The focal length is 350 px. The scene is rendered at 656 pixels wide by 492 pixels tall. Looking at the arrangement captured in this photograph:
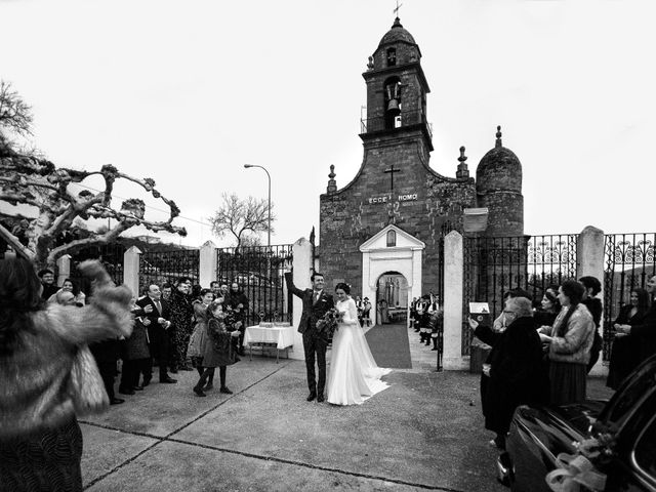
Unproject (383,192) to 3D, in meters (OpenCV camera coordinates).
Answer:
(3.31, -3.19, 20.83)

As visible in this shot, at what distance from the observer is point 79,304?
5289 millimetres

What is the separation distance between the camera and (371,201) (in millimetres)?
21000

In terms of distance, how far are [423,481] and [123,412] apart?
166 inches

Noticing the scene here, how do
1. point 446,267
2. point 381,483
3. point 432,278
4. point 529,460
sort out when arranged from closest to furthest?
1. point 529,460
2. point 381,483
3. point 446,267
4. point 432,278

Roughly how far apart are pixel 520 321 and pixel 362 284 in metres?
16.6

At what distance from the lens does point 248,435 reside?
14.2 feet

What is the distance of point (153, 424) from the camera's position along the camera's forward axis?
4.61 metres

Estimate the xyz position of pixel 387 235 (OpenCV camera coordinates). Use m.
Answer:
(3.41, -0.61, 19.98)

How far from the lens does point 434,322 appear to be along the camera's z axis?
10.3 meters

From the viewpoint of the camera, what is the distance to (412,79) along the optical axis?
21109mm

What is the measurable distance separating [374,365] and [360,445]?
3293 millimetres

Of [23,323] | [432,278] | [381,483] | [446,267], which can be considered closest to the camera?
[23,323]

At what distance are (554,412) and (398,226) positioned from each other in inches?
710

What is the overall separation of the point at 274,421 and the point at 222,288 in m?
4.88

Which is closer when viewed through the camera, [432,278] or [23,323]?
[23,323]

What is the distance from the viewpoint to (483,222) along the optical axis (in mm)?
9219

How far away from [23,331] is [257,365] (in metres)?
6.97

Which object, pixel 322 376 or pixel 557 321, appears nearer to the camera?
pixel 557 321

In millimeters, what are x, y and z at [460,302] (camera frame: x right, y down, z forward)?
(2914, 1249, 7723)

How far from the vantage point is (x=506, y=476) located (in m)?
3.01

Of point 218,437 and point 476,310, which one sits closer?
point 218,437

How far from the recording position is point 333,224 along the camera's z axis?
21.6 meters
